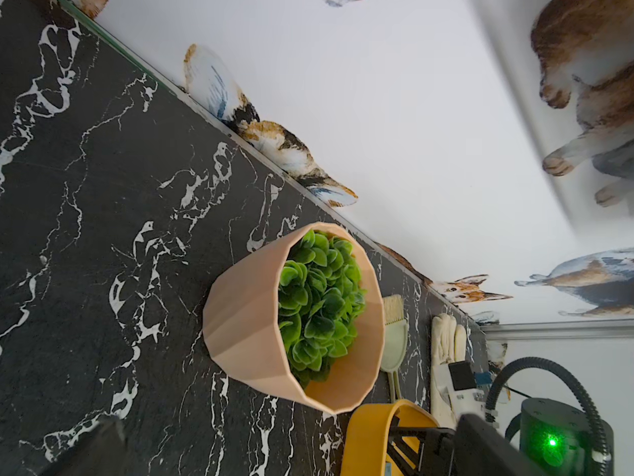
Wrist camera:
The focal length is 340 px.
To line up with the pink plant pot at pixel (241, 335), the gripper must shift left.
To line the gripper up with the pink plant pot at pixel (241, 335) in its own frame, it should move 39 mm left and 82 mm down.
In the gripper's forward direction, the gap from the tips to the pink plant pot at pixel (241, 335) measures 132 mm.
